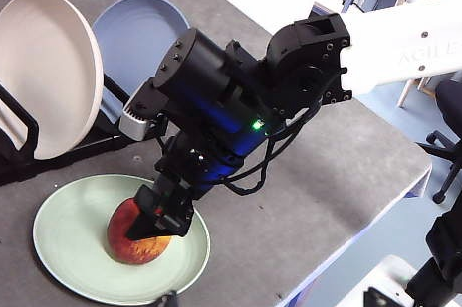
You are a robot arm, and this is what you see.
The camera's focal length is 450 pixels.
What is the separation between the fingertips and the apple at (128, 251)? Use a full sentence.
Distance from the claw tips to the apple at (128, 251) is estimated at 41.8 centimetres.
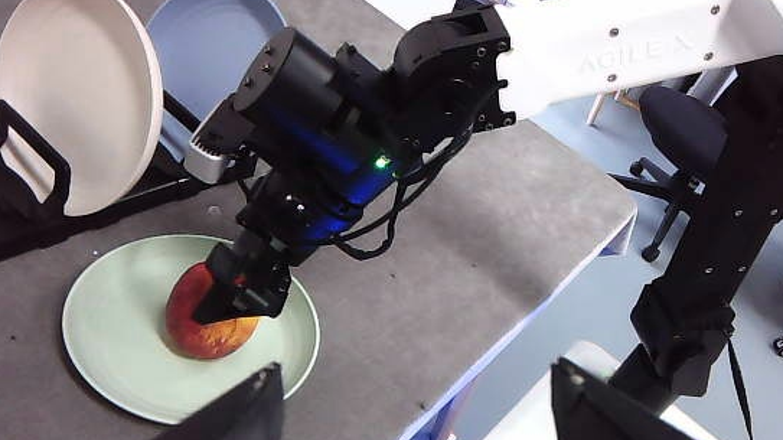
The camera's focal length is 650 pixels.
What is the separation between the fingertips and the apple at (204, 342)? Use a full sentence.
Distance from the claw tips to the apple at (204, 342) is estimated at 42.0 centimetres.
